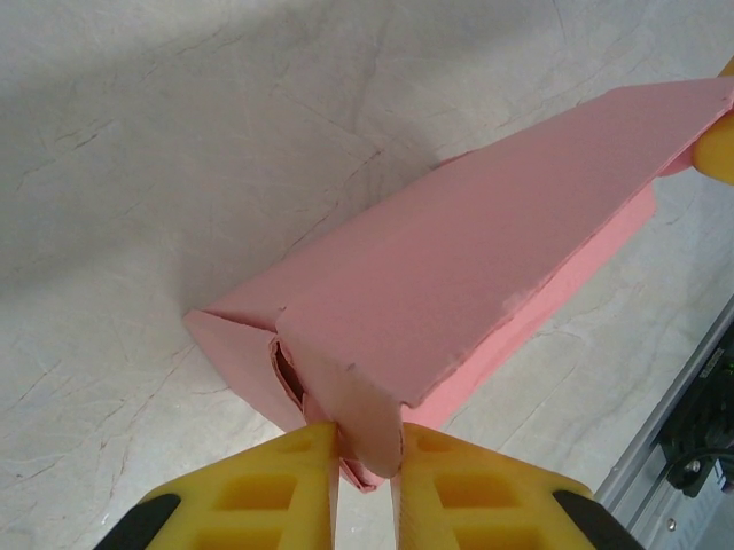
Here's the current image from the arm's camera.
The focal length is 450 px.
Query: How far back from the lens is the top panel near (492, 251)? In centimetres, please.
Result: 8.7 cm
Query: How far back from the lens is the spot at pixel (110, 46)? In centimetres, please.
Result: 16.5 cm
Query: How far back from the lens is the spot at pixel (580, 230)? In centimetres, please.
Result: 8.4 cm
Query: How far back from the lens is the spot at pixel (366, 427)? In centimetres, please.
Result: 7.8 cm
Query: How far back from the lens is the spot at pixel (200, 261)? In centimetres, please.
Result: 18.1 cm
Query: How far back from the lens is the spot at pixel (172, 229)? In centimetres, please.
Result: 17.6 cm
